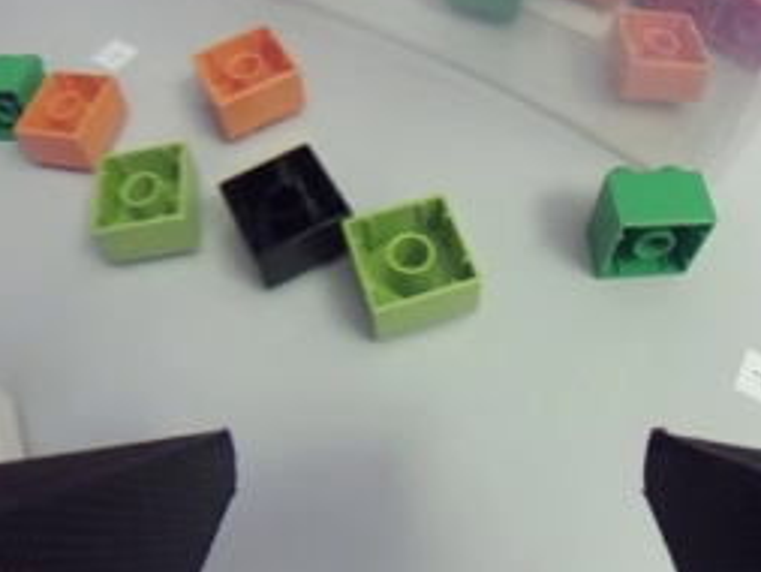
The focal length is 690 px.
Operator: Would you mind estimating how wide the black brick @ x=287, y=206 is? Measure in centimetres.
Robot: roughly 3.1cm
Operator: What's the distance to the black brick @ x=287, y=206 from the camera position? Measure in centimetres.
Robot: Looks like 20.6cm.
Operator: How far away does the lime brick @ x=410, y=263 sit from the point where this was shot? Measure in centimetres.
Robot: 20.2cm.
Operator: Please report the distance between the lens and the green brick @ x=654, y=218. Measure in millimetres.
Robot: Estimated at 190mm.
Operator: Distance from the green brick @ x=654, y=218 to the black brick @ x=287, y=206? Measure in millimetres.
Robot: I get 110mm.
